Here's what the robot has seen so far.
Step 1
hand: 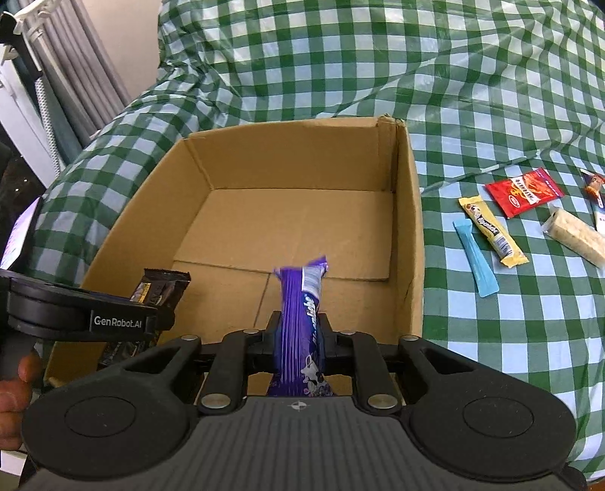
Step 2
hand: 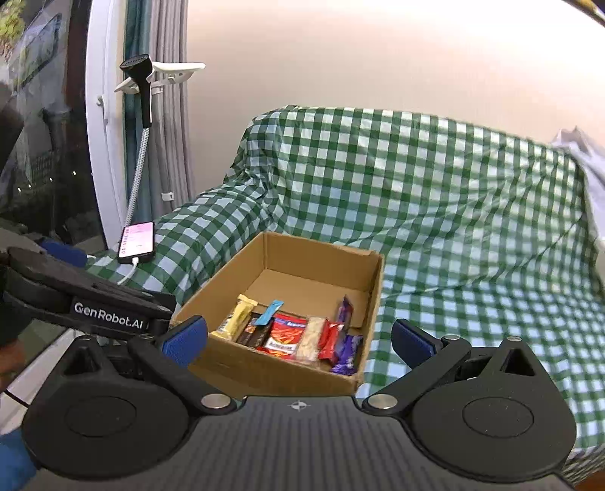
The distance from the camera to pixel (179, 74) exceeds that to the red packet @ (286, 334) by 21.8 cm.
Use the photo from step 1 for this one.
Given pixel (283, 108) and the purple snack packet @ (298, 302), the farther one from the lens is pixel (283, 108).
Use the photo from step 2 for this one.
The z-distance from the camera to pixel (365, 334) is 45.9 cm.
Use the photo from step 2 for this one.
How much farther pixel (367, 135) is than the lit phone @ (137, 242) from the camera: 29.0 cm.
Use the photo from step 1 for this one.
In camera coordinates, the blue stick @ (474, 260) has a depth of 27.0 cm.
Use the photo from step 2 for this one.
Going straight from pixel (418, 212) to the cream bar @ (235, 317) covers 57.4 cm.
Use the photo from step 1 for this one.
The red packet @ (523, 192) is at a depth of 29.7 cm.
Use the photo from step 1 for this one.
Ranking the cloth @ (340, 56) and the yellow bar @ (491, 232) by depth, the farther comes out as the cloth.
